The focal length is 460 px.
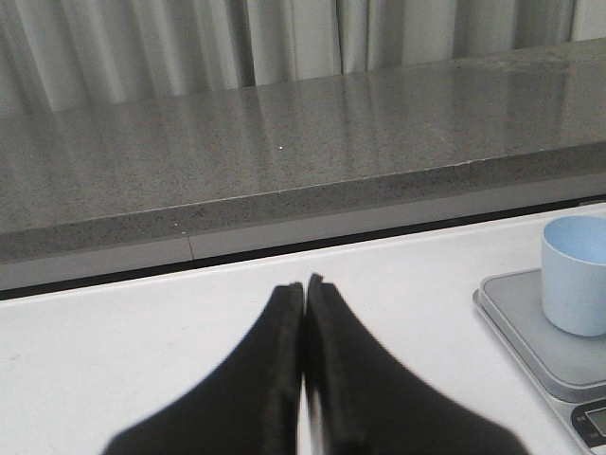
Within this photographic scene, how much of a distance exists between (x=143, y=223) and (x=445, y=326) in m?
0.372

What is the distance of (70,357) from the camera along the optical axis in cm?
49.3

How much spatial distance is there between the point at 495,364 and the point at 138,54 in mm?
1032

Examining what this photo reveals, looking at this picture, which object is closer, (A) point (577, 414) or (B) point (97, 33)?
(A) point (577, 414)

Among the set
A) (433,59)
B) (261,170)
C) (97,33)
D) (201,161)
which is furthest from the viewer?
(433,59)

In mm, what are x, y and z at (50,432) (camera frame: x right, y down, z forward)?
(-223, 199, 412)

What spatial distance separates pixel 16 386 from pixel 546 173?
0.664 m

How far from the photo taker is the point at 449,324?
47.9cm

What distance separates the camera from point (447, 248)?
0.599 m

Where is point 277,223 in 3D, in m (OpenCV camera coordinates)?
(-0.034, 0.022, 0.603)

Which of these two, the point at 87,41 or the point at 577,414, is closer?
the point at 577,414

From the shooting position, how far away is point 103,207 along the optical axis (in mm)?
593

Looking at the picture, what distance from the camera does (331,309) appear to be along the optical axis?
4.09 inches

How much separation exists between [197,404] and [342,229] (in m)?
0.558

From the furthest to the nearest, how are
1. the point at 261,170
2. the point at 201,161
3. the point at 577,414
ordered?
the point at 201,161
the point at 261,170
the point at 577,414

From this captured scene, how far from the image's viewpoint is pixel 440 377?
42.2cm

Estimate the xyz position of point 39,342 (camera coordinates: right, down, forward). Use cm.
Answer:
(-29.3, 15.1, 52.0)

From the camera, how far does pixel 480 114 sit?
29.93 inches

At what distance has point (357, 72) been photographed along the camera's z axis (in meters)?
1.161

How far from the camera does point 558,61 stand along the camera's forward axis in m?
1.024

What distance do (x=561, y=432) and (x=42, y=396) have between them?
459 millimetres

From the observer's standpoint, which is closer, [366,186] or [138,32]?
[366,186]

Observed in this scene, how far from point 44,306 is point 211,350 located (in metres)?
0.246
